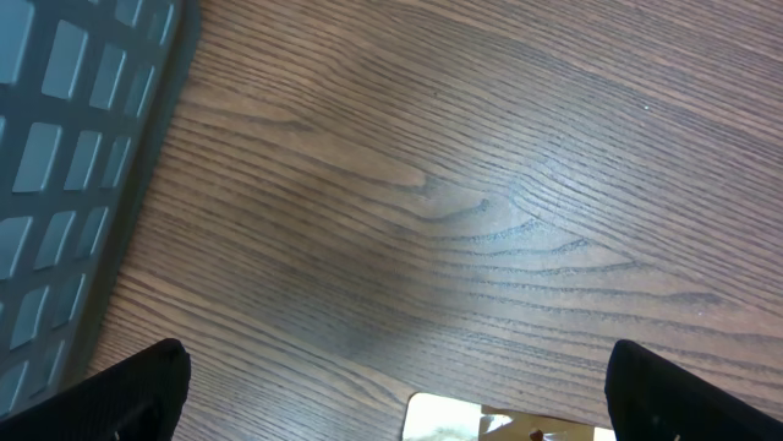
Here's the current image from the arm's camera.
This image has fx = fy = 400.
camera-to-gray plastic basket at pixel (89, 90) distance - 15.8 centimetres.
